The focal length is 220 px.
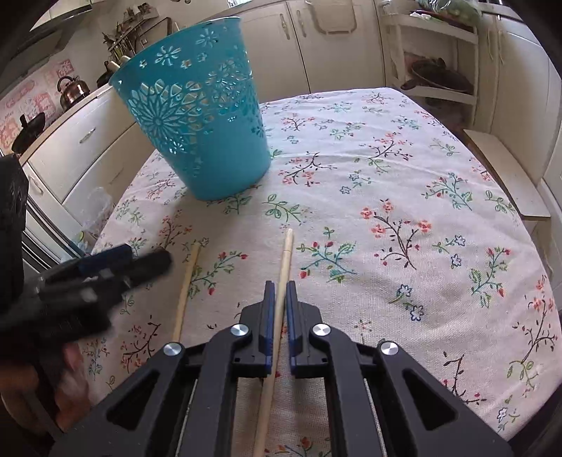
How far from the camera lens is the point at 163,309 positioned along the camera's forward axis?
144 mm

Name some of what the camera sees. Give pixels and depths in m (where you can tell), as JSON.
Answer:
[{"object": "wooden bench", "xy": [506, 168]}, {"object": "pan", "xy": [436, 77]}, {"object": "teal perforated basket", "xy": [197, 129], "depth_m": 0.145}, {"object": "flowered tablecloth", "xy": [403, 196], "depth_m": 0.152}, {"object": "kettle", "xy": [71, 91]}]

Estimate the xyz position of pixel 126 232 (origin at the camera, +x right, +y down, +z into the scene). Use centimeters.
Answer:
(-19.7, -0.3, 22.3)

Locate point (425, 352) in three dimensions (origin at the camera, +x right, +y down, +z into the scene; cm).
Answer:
(7.6, 6.2, 8.3)

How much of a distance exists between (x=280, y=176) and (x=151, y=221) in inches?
6.21

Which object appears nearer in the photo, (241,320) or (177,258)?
(241,320)

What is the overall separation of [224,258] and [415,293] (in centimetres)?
13.5

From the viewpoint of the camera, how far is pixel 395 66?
604 millimetres

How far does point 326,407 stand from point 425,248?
114 mm

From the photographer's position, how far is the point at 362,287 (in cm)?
12.0

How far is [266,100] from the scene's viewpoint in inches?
37.29

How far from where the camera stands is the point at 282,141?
25.0 cm

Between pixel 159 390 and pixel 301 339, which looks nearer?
pixel 159 390

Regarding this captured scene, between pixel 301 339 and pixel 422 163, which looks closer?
pixel 301 339

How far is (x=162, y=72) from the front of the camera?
0.322 feet

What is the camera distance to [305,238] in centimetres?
15.4

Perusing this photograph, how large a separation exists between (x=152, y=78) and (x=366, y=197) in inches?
7.34

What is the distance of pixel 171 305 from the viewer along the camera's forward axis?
0.14 metres
